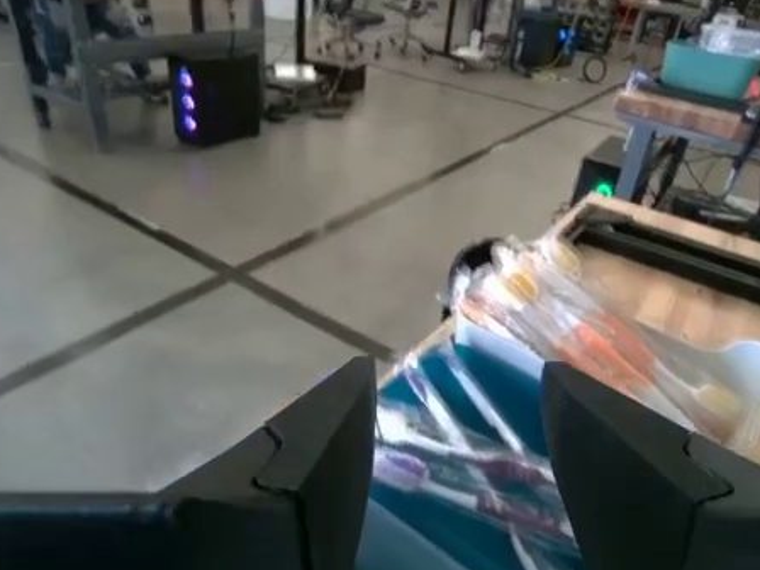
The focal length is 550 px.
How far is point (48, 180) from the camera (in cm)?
264.1
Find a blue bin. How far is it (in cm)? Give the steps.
Position in the image: (701, 72)
Edges: (665, 61), (751, 80)
Apparent size = √((751 - 665)² + (80 - 61)²) = 88 px
Real size ≈ 23.6 cm
Depth = focal length · real size / apparent size = 550 · 23.6 / 88 = 147.5 cm
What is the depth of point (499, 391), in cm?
34.5
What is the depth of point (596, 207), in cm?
71.8
